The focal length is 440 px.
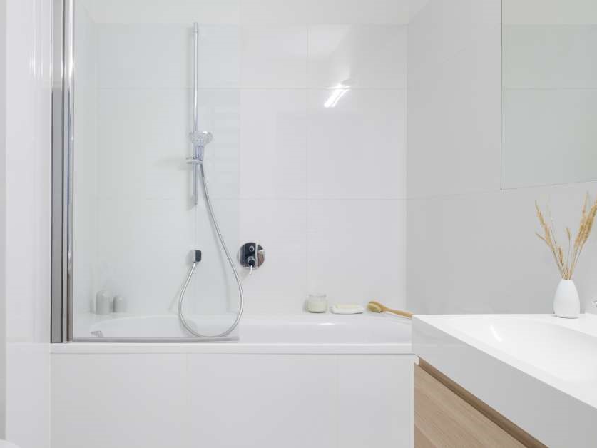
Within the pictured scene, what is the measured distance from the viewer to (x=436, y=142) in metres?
2.12

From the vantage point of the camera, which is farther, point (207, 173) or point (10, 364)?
point (207, 173)

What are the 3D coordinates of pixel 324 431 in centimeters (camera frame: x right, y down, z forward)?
(10, 79, 166)

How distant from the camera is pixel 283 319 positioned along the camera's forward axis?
2.32m

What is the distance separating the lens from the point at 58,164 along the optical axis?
163 cm

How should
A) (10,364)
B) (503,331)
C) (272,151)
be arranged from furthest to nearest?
(272,151), (10,364), (503,331)

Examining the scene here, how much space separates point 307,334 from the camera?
225 centimetres

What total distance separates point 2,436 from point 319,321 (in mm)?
1418

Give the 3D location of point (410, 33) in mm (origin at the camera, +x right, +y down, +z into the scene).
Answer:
(627, -1065, 2451)

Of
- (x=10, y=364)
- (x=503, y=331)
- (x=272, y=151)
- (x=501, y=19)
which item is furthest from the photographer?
(x=272, y=151)

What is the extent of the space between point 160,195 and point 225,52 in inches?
24.1

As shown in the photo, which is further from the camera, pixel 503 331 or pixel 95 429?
pixel 95 429

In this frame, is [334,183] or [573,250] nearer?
[573,250]

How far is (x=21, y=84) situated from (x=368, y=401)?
5.29 feet

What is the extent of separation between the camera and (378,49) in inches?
98.0

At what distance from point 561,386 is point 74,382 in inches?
64.1

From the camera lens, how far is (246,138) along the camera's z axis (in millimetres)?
2466

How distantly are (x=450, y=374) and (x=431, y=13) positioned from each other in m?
1.93

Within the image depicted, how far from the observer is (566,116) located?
1.22 meters

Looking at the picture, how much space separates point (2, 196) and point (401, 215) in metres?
1.89

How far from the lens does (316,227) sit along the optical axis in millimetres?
2474

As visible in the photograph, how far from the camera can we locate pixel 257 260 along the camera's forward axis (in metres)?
2.42

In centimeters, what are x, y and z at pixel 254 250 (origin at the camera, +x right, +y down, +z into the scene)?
(-24, 14, 242)
